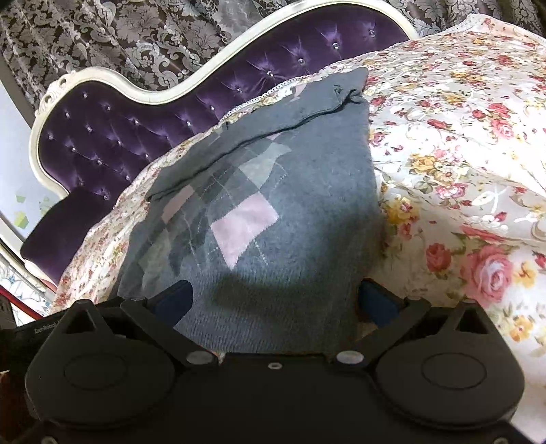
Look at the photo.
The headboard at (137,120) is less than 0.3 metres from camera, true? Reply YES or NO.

NO

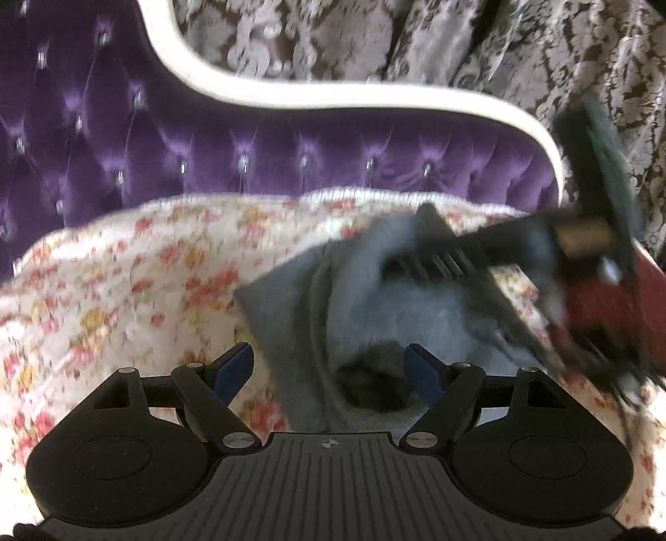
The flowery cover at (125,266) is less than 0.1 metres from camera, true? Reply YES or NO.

NO

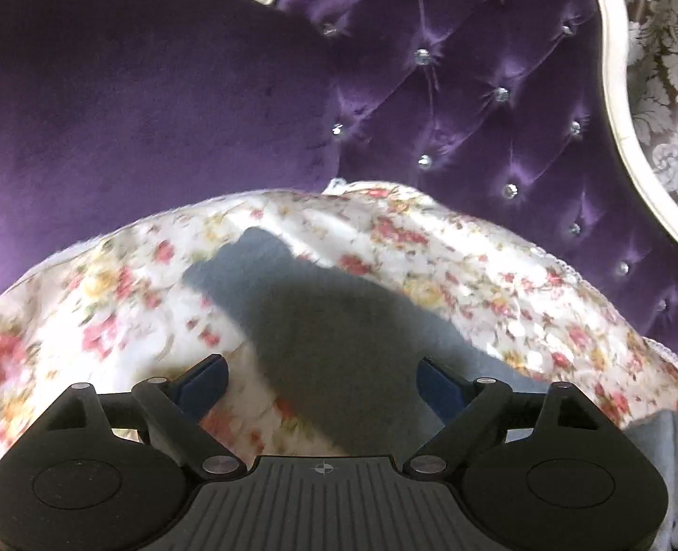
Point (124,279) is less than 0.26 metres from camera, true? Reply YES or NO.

YES

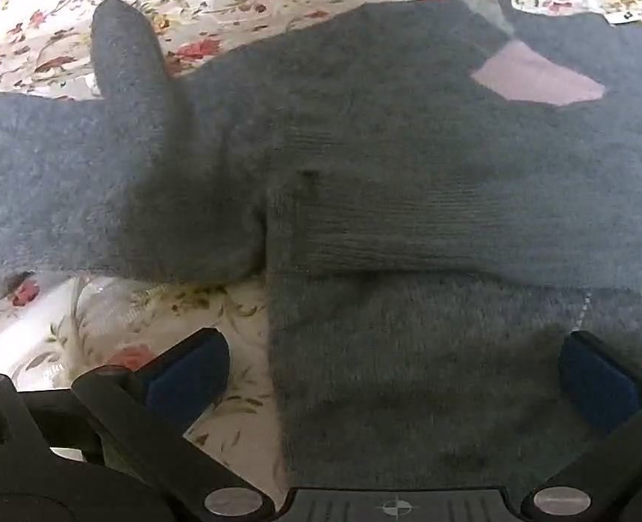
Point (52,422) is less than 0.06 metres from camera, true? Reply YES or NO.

NO

